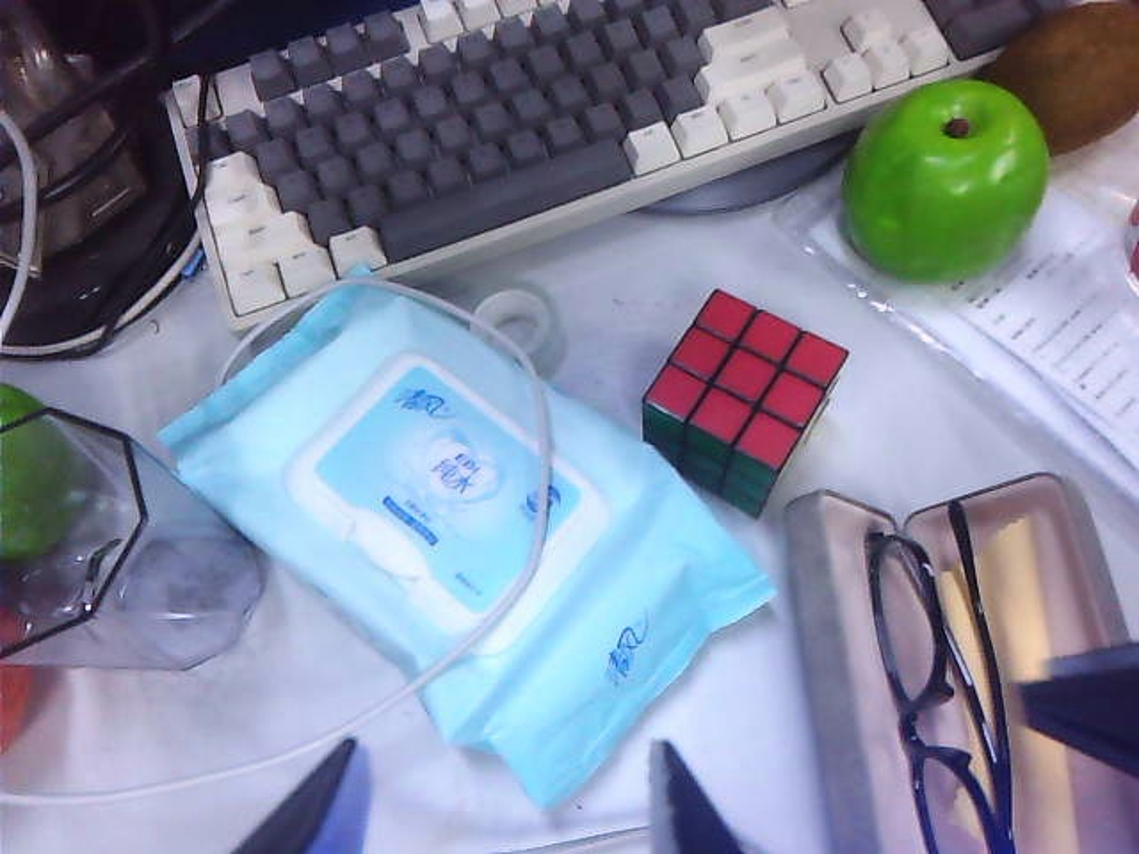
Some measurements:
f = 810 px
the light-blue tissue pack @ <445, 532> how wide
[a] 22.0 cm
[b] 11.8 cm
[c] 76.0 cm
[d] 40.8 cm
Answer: b
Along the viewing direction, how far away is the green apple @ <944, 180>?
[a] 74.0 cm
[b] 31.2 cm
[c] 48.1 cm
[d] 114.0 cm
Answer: b
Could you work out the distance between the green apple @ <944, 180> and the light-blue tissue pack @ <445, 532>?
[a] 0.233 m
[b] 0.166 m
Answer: a
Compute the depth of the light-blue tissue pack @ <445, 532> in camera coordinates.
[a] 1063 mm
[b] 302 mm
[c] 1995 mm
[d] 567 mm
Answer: b
